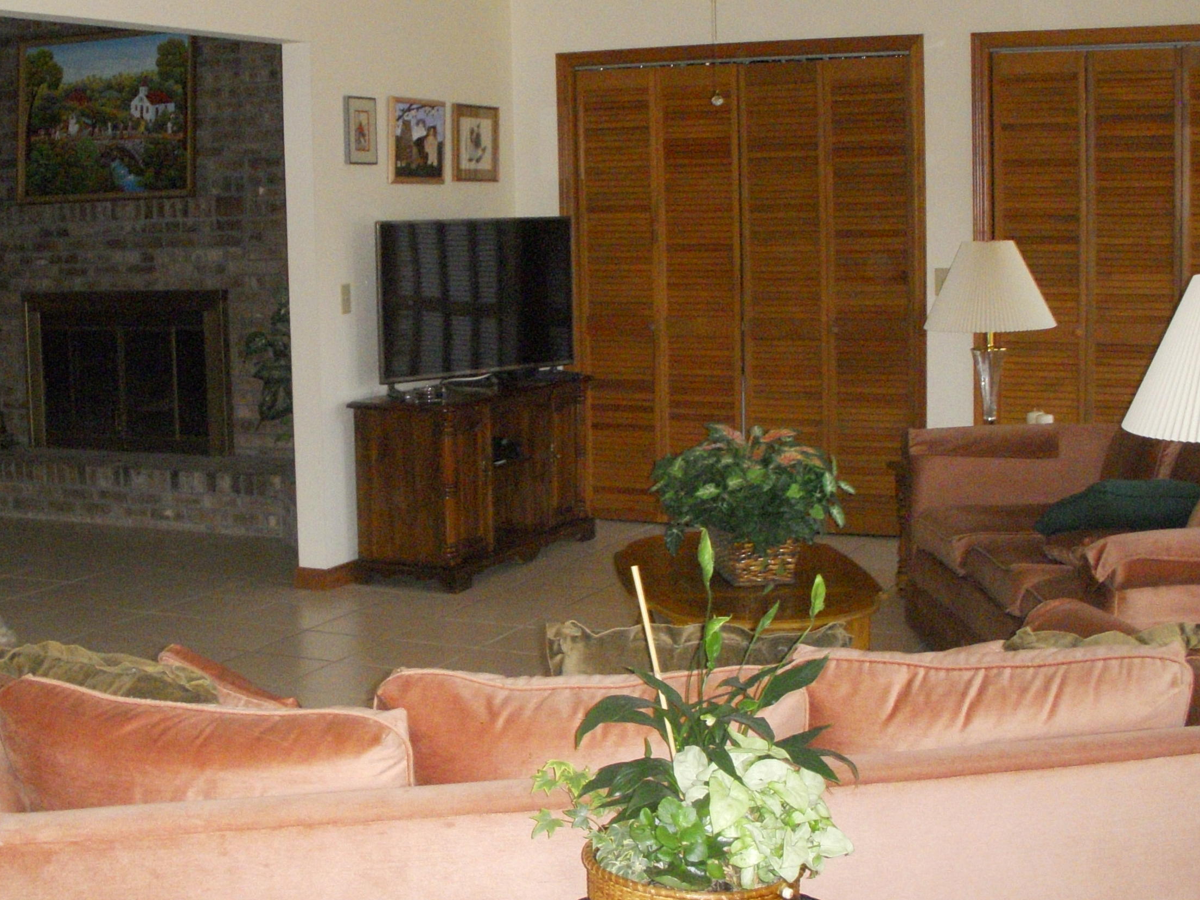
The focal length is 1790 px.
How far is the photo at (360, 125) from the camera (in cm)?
685.4
